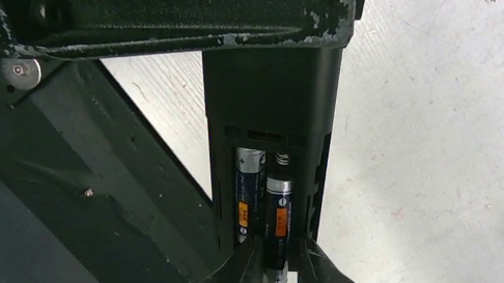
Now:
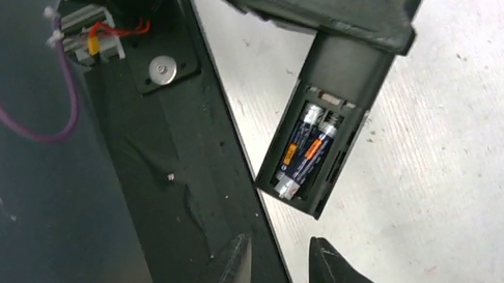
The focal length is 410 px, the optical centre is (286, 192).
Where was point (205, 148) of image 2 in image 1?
[115, 149]
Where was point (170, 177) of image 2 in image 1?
[89, 193]
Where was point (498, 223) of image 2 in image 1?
[458, 148]
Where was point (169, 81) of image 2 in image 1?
[37, 82]
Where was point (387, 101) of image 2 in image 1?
hidden
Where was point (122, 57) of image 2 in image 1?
out of view
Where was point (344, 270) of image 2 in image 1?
on the gripper
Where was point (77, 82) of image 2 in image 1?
out of view
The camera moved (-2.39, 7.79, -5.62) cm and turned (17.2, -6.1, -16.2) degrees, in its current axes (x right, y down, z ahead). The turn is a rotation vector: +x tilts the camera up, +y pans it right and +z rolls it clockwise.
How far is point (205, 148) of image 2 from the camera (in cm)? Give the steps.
Same point in image 1: (115, 149)
Lens distortion: small
Corrected for the turn = (115, 149) rotated by (-17.2, 6.1, 16.2) degrees = (165, 232)
Parallax in y = 232 − 148 = 84 px
Pixels from centre = 232 − 192 = 40 px
Depth = (focal length × move down − pixels from centre × move ahead) / parallax = (410 × 7.79 − 40 × (-5.62)) / 84 = (3193.9 − (-224.8)) / 84 = 3418.7 / 84 = 40.7 cm
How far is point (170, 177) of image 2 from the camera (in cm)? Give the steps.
Same point in image 1: (89, 193)
Lens distortion: small
Corrected for the turn = (89, 193) rotated by (-17.2, 6.1, 16.2) degrees = (126, 266)
Parallax in y = 266 − 177 = 89 px
Pixels from centre = 266 − 192 = 74 px
Depth = (focal length × move down − pixels from centre × move ahead) / parallax = (410 × 7.79 − 74 × (-5.62)) / 89 = (3193.9 − (-415.88)) / 89 = 3609.78 / 89 = 40.6 cm
